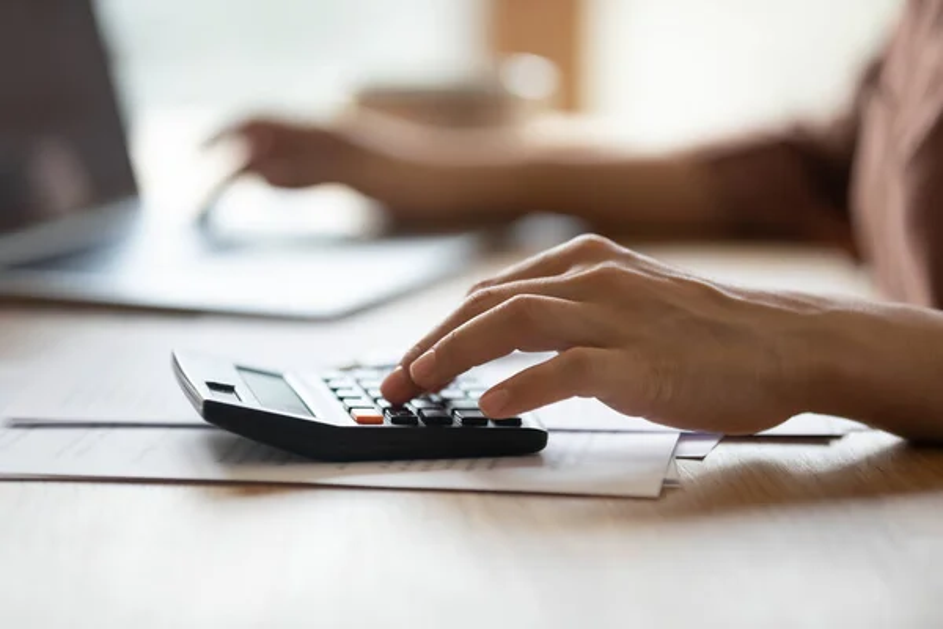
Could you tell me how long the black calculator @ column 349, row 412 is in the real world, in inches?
approx. 5.3 inches

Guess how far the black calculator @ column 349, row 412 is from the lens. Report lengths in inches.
approx. 27.0 inches

